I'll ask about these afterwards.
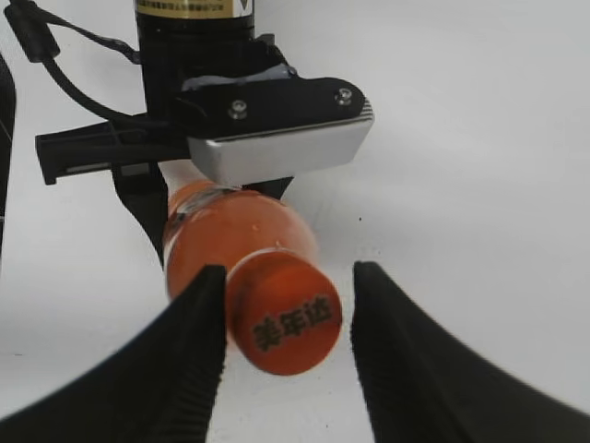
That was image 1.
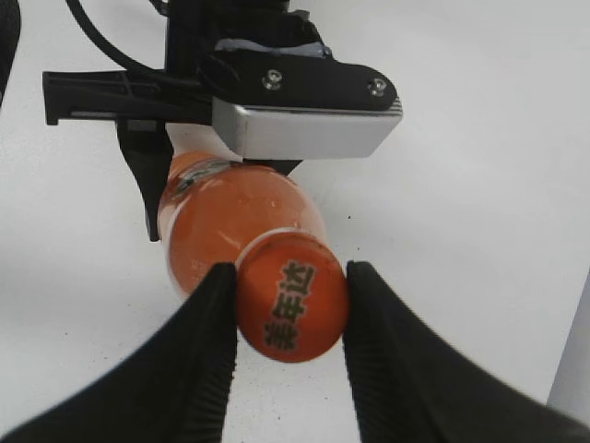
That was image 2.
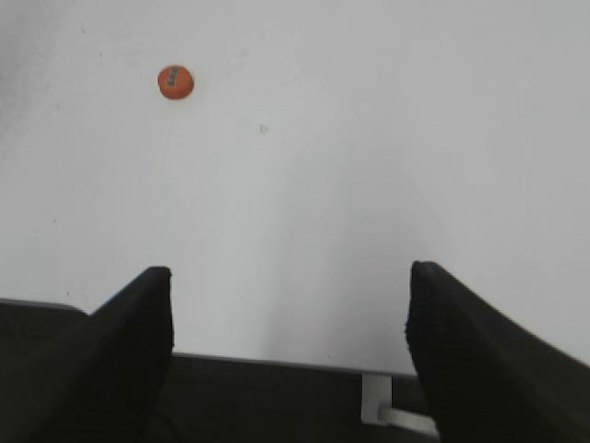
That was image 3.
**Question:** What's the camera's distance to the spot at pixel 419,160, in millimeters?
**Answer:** 367

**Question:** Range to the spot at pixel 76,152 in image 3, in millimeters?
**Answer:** 363

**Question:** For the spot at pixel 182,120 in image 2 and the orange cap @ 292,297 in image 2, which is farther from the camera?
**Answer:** spot at pixel 182,120 in image 2

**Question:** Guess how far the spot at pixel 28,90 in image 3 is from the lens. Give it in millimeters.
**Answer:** 387

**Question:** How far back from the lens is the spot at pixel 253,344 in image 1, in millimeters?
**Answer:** 114

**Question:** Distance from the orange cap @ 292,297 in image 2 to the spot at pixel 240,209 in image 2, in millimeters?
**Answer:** 46

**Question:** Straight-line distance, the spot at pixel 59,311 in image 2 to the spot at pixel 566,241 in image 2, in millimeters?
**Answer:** 472

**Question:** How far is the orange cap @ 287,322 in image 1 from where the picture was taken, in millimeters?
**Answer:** 115

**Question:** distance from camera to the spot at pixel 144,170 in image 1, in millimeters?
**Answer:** 236

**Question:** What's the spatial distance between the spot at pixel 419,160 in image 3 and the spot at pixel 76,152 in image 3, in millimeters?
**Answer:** 276

